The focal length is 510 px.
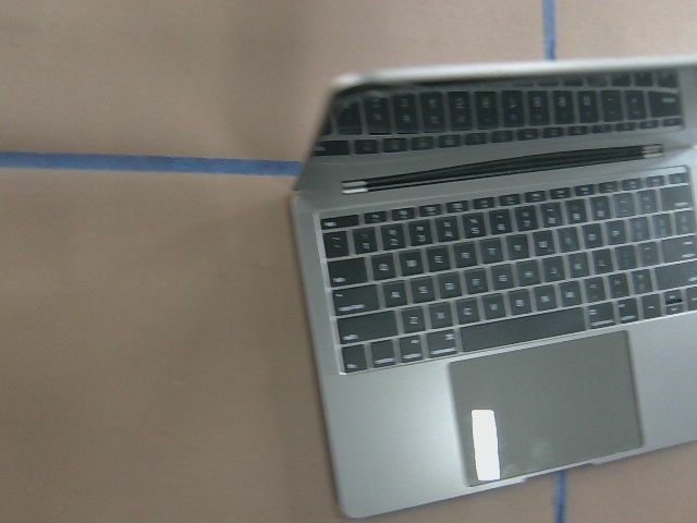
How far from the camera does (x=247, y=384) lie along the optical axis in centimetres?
32.3

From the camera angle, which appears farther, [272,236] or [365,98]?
[272,236]

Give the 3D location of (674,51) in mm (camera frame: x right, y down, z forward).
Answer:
(245, -160, 379)

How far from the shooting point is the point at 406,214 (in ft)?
1.108

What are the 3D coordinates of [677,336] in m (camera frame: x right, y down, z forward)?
(0.240, 0.052, 0.368)

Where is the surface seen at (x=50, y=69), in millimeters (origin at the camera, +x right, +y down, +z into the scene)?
(-181, -119, 307)

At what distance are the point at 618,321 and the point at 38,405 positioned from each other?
38.5cm

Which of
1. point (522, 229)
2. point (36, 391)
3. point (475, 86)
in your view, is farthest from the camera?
point (522, 229)

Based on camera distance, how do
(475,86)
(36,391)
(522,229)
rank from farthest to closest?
1. (522,229)
2. (36,391)
3. (475,86)

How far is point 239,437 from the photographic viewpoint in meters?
0.322

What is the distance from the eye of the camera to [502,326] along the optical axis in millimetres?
348

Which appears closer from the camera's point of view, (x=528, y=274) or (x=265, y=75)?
(x=265, y=75)

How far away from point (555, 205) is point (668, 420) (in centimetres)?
17.8

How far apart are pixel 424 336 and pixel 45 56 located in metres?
0.295

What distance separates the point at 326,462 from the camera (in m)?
0.330

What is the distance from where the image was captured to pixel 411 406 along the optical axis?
0.337 m

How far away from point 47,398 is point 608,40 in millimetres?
449

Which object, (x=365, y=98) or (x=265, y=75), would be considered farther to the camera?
(x=265, y=75)

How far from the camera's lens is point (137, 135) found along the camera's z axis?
0.315 metres

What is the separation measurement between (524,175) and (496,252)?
5.7 cm

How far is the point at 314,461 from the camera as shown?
0.329 meters

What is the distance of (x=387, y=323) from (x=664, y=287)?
208 mm

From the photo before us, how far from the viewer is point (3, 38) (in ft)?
0.993
